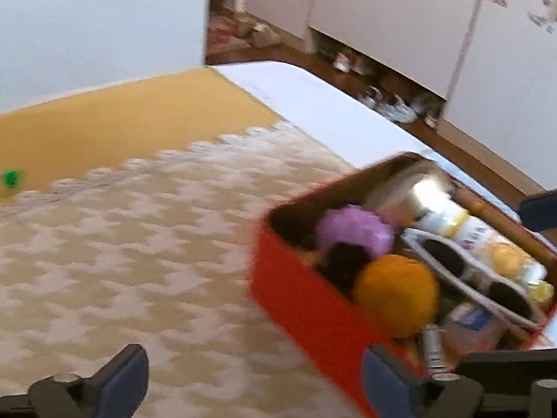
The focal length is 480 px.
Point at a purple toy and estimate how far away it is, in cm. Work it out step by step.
Position in the image: (355, 226)
Opposite edges: (316, 233), (392, 230)
Apparent size = sqrt((392 - 316)^2 + (233 - 230)^2) = 76 px
True size ≈ 5.5 cm
Depth = focal length * true size / apparent size = 480 * 5.5 / 76 = 34.7 cm
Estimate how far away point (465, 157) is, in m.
2.01
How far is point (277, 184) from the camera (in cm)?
43.6
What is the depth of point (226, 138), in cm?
48.0
